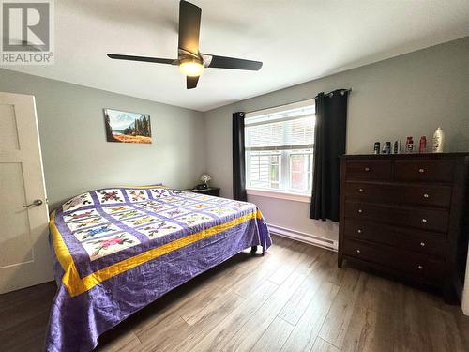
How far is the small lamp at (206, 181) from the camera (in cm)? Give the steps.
Opposite edges: (206, 173), (206, 188)
Actual size ≈ 33.5 cm
Apparent size = 188 − 173 = 15 px
Focal length ≈ 180 px
Distance from the camera = focal length × actual size ÷ apparent size = 180 × 33.5 ÷ 15 = 402.0 cm
